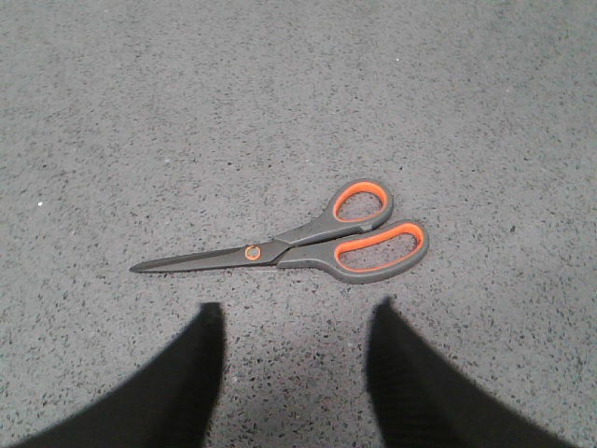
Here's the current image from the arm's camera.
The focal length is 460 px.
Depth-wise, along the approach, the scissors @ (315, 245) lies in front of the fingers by 0.185 metres.
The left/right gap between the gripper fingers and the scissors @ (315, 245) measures 0.014 metres to the right.
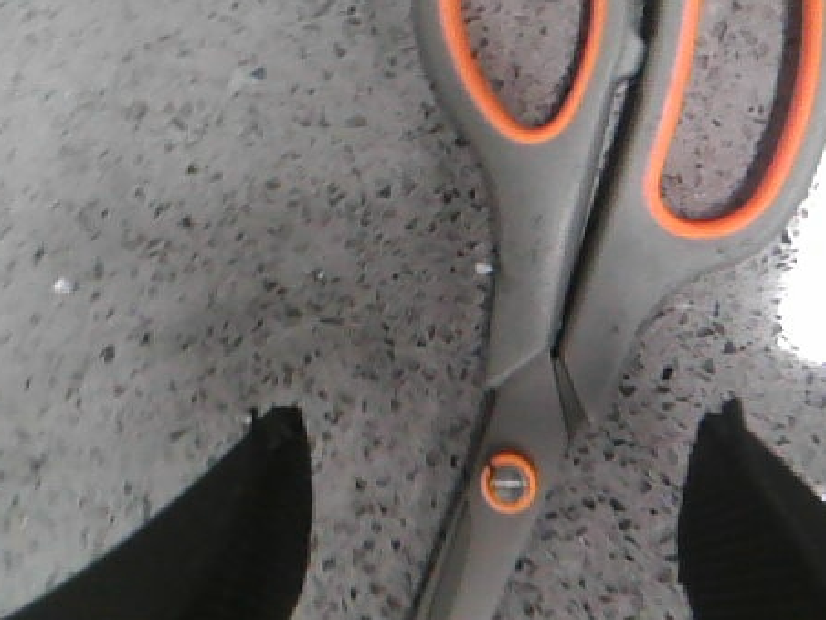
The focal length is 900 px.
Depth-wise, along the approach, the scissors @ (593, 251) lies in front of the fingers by 0.056 metres.
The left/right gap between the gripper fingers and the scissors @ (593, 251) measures 0.018 metres to the right.
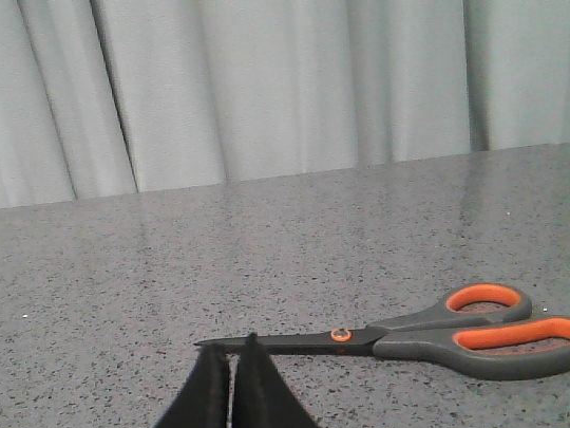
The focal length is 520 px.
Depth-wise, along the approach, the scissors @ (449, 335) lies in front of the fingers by 0.134 metres.
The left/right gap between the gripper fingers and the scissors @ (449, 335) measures 0.113 metres to the right.
